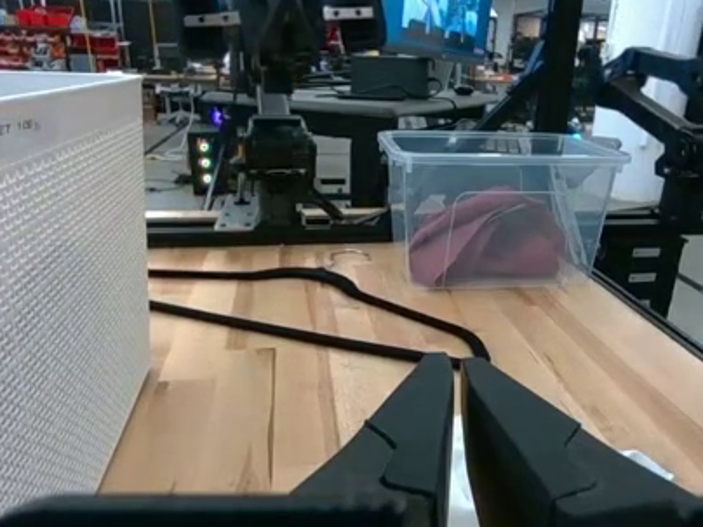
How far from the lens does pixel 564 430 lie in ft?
0.233

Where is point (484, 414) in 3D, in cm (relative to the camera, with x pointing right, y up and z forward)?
(2.0, -2.3, 8.3)

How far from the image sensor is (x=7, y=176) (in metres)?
0.222

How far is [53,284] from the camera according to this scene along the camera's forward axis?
265 mm

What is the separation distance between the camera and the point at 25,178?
0.236 meters

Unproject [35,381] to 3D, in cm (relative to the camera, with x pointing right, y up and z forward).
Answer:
(-13.2, -5.0, 24.7)

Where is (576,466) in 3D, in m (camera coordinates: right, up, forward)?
(0.026, -0.023, 0.062)

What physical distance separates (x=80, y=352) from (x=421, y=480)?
10.95 inches

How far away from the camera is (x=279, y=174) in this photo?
0.685m

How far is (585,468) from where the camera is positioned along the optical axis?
0.200ft

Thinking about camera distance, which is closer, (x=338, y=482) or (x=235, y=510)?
(x=235, y=510)

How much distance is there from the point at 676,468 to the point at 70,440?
0.323m

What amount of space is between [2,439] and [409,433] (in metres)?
0.205

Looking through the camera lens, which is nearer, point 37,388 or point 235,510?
point 235,510

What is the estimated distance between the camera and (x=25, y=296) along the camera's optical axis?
0.779ft

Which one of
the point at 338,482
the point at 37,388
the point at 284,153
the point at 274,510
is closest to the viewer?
the point at 274,510

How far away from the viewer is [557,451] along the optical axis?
0.065m

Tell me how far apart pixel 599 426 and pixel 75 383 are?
29.8 cm

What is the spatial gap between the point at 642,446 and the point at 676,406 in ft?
0.159

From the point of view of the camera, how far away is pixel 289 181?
0.689 m

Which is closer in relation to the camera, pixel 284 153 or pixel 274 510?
pixel 274 510

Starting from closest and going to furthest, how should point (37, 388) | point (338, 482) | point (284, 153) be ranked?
point (338, 482)
point (37, 388)
point (284, 153)

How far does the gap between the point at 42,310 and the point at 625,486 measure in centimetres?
25.5
